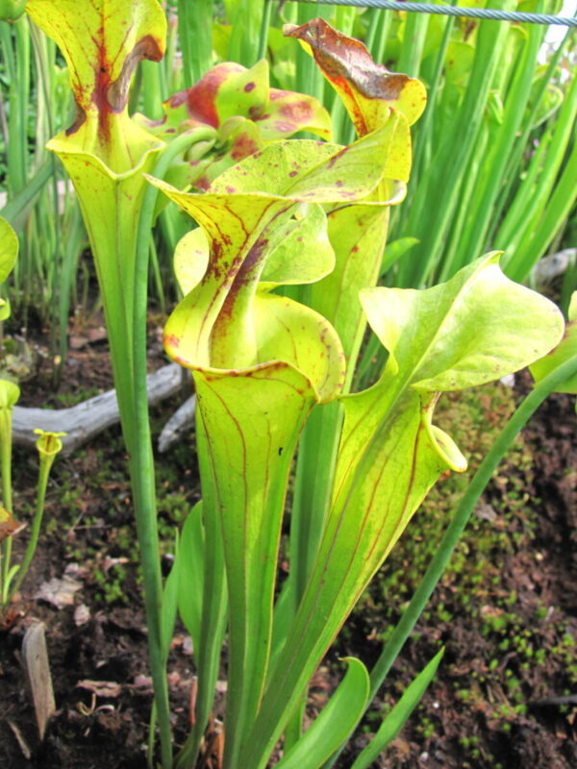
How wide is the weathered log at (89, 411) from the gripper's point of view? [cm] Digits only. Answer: 3.5
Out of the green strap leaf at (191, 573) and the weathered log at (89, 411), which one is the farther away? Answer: weathered log
